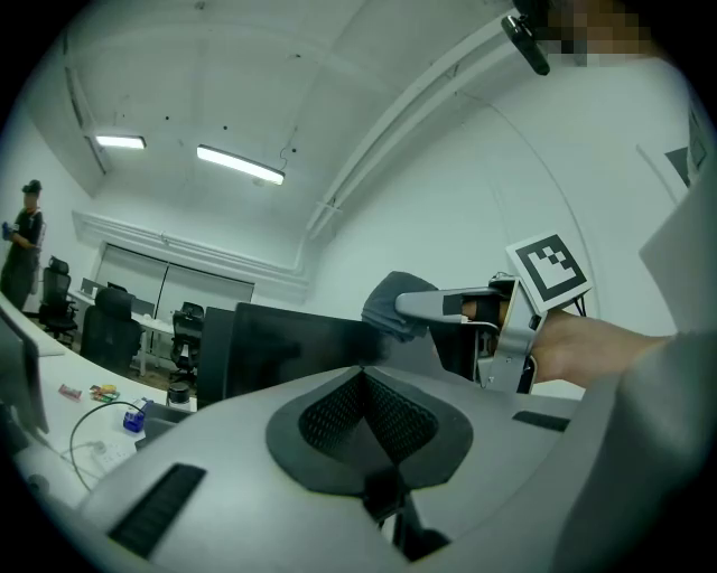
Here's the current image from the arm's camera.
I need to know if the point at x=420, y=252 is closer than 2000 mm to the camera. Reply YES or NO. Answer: YES
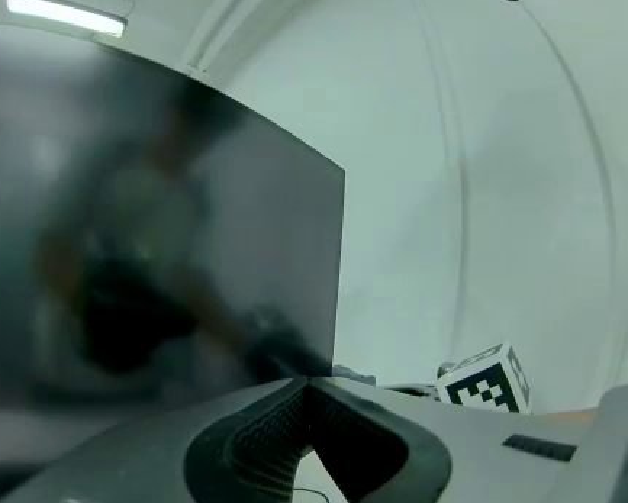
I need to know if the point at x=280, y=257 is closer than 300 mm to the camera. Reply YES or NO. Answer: YES
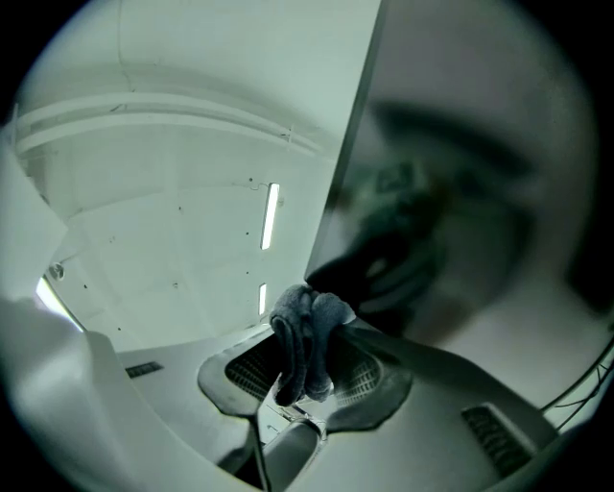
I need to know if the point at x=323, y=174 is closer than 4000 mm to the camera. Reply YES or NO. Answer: YES
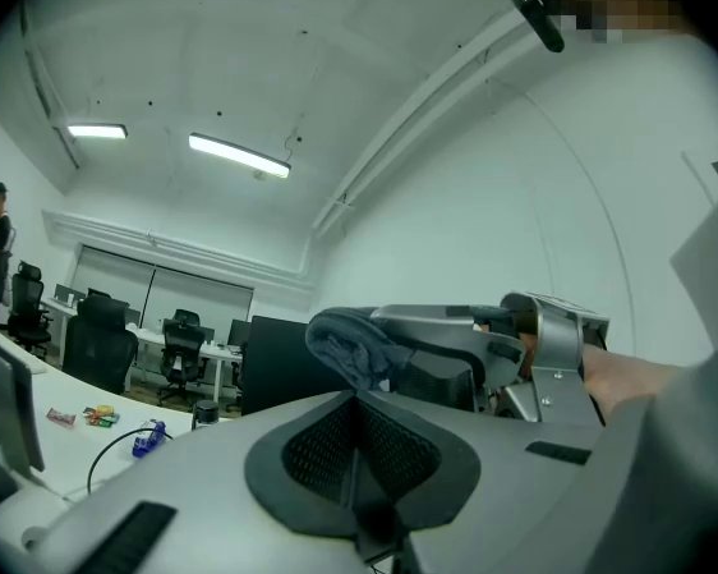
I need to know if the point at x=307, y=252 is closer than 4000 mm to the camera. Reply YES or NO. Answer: YES
